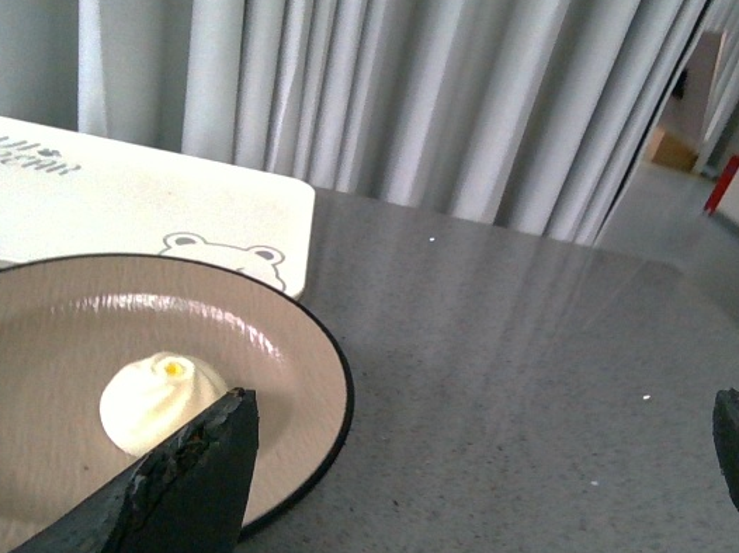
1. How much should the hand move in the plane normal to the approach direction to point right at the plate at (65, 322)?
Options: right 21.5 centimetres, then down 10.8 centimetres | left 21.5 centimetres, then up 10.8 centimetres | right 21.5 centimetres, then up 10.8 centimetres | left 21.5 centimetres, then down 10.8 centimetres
left 21.5 centimetres, then down 10.8 centimetres
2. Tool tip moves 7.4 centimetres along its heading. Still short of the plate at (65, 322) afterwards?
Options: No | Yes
Yes
